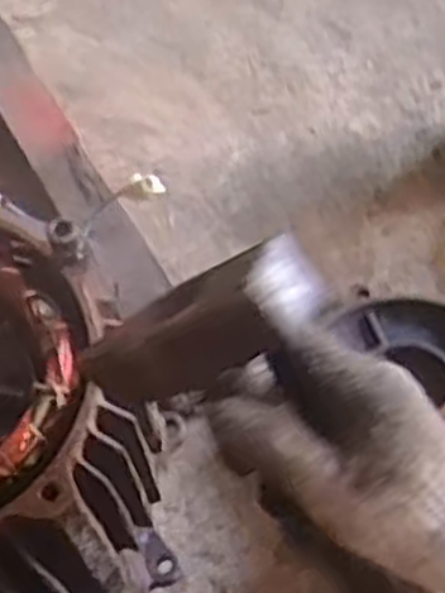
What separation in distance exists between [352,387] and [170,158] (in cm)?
57.0

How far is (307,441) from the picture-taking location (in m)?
0.372

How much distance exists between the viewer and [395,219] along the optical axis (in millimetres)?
863

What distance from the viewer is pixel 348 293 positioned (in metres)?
0.807

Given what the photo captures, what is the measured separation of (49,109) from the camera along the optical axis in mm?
857

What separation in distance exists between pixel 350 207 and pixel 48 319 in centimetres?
45.0

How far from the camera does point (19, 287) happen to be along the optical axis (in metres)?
0.496

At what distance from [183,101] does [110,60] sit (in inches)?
3.59

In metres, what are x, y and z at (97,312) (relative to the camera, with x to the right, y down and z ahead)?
(-0.063, 0.009, 0.486)

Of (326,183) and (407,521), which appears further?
(326,183)

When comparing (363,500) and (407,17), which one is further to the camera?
(407,17)

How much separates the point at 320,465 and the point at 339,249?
500mm

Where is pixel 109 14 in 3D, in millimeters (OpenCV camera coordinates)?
(-114, -285, 1003)

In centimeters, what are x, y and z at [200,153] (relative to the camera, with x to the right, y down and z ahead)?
(-2.0, -13.4, 91.4)

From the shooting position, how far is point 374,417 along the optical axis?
0.367 m

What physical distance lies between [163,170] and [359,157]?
0.185 metres

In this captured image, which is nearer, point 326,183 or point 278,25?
point 326,183

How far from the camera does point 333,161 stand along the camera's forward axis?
89.8cm

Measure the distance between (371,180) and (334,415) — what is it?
0.540 metres

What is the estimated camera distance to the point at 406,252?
848mm

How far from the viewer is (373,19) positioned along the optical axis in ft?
3.211

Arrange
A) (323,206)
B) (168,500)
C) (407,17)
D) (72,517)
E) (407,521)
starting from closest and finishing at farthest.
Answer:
(407,521) → (72,517) → (168,500) → (323,206) → (407,17)

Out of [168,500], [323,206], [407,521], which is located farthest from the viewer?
[323,206]
